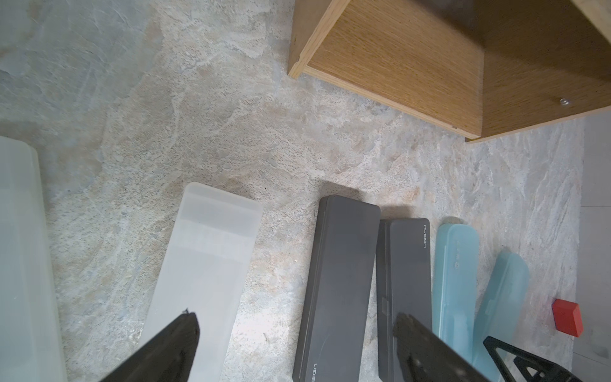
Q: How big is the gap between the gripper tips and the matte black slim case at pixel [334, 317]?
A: 14.4 centimeters
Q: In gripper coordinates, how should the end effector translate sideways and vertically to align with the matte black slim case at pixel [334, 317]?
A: right: 3.6 centimeters, then down: 11.4 centimeters
